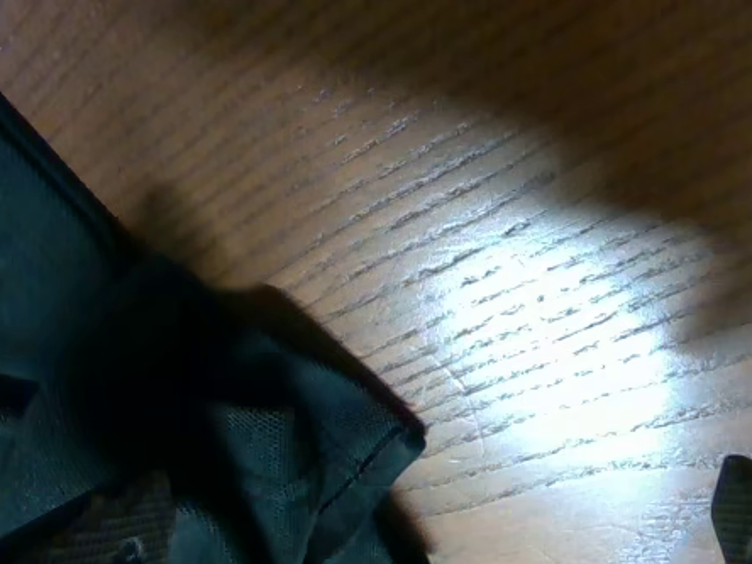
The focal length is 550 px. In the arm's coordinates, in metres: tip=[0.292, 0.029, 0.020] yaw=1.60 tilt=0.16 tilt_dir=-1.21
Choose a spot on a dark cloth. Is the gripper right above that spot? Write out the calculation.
Dark cloth: pixel (92, 378)
Spot straight below the gripper: (461, 386)
Gap right in the picture ≈ -0.074 m
Gap up in the picture ≈ 0.009 m
Picture right, in the arm's axes = (cos(yaw), sin(yaw)) = (cos(1.60), sin(1.60)) = (-0.029, 1.000)
Picture up, in the arm's axes = (-sin(yaw), cos(yaw)) = (-1.000, -0.029)
Move = gap right * picture right + gap up * picture up = -0.074 * (-0.029, 1.000) + 0.009 * (-1.000, -0.029) = (-0.007, -0.074) m
Target = tip + move = (0.292, 0.029) + (-0.007, -0.074) = (0.285, -0.045) m
Length of the move = sqrt((-0.007)^2 + (-0.074)^2) = 0.074 m
Lined up (within 0.02 m)? 0.074 >= 0.02, so no
